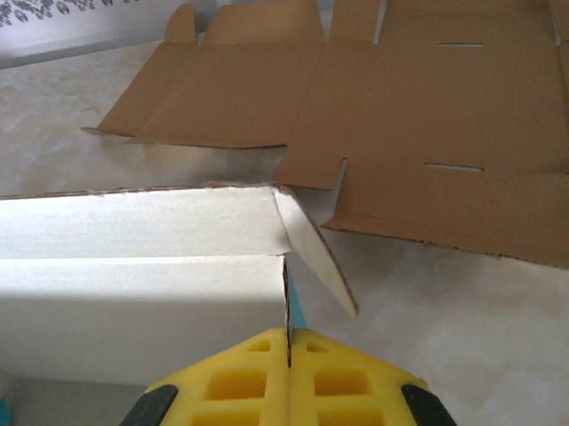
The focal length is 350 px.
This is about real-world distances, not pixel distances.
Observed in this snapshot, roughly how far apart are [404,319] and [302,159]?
135 millimetres

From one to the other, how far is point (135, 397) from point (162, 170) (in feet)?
0.581

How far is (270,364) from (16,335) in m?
0.159

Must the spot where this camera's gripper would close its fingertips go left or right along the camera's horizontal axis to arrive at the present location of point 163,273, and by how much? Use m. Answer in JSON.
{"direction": "left", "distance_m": 0.040}

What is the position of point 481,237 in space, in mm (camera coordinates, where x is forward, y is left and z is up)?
(213, -121, -13)

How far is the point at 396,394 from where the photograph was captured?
6.1 centimetres

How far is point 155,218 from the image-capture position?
91mm

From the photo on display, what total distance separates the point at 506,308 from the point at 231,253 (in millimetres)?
172

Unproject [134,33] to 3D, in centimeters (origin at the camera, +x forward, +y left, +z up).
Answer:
(44.6, 19.3, 23.7)

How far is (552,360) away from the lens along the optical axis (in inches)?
6.93

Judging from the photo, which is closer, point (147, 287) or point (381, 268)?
point (147, 287)

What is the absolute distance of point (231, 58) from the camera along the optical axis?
364mm

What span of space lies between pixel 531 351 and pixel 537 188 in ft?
0.348

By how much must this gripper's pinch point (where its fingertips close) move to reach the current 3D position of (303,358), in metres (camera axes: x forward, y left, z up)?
(-0.020, -0.003, 0.005)

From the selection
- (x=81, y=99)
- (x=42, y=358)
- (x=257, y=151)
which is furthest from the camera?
(x=81, y=99)

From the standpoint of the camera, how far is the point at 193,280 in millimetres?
113

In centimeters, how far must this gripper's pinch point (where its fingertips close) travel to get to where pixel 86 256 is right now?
7.0

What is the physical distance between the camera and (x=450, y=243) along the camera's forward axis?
0.576ft

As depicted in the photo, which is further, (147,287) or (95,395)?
(95,395)

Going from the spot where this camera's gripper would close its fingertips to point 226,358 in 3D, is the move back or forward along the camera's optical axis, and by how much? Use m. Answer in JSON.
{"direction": "back", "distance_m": 0.019}

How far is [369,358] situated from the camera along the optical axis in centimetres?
7.4

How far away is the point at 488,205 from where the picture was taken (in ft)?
0.739

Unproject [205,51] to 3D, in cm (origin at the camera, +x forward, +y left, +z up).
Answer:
(38.1, 8.6, 18.1)

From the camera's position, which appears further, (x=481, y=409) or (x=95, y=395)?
(x=95, y=395)

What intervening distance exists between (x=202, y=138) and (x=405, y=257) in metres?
0.196

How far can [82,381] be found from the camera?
8.08 inches

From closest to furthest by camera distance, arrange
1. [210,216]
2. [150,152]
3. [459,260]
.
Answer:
[210,216]
[459,260]
[150,152]
